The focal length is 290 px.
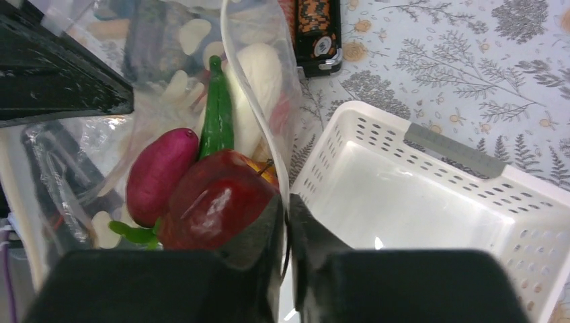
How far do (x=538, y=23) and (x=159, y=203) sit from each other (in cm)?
44.3

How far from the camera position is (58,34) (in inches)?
5.18

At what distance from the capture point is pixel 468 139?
0.32 metres

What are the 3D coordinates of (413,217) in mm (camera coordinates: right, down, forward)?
(135, 56, 312)

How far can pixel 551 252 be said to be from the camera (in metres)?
0.23

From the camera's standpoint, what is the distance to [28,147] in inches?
5.86

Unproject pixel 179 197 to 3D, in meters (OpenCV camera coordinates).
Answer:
(-0.066, 0.020, 0.176)

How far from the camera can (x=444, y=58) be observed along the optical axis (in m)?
0.34

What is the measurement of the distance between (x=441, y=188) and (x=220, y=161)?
0.25 m

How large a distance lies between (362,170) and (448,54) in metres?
0.17

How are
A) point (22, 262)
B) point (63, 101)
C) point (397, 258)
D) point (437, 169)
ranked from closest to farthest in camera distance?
point (397, 258)
point (63, 101)
point (437, 169)
point (22, 262)

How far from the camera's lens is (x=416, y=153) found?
284 millimetres

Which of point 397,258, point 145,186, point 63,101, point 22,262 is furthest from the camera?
point 22,262

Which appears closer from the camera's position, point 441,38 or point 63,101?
point 63,101

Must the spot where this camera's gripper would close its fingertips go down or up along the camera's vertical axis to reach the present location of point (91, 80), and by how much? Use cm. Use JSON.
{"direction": "up", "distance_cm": 5.9}

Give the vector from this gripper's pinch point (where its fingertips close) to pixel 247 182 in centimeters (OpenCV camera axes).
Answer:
(-2.3, -0.8, 1.9)

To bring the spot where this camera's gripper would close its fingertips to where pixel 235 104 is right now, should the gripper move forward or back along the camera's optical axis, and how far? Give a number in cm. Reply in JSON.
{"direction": "forward", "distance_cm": 7.6}

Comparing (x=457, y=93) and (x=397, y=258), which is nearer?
(x=397, y=258)

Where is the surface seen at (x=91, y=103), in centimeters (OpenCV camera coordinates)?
(-9.9, -3.1, 14.5)

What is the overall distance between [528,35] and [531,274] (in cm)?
26.8

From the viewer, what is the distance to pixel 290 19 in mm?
356

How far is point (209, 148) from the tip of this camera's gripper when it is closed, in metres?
0.09

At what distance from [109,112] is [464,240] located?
0.33 meters

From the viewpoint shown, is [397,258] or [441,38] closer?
[397,258]

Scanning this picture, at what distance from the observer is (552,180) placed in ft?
0.96

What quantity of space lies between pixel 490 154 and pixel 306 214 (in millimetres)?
293

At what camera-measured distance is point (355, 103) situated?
0.27 m
